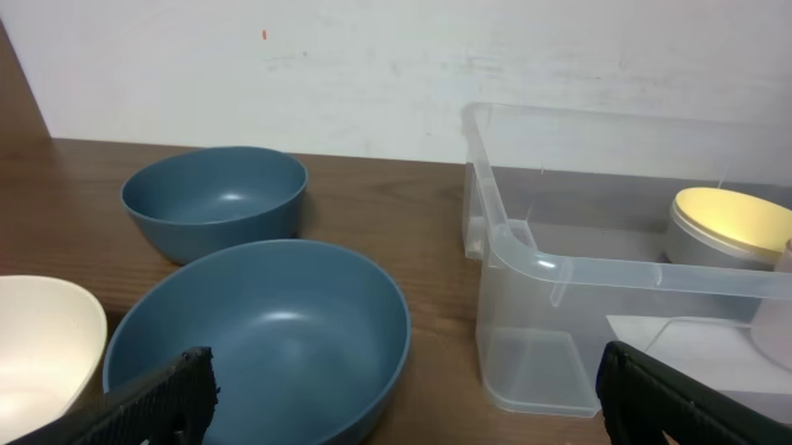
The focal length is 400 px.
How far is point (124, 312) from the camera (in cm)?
32.5
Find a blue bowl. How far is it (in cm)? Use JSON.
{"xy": [213, 199], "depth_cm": 46.1}
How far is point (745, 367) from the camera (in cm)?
22.2
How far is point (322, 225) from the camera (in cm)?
45.1
